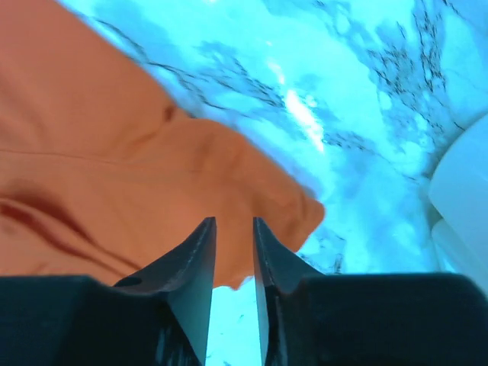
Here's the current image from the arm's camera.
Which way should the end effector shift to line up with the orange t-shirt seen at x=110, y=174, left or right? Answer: left
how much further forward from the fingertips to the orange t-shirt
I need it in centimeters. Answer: 5.0 cm
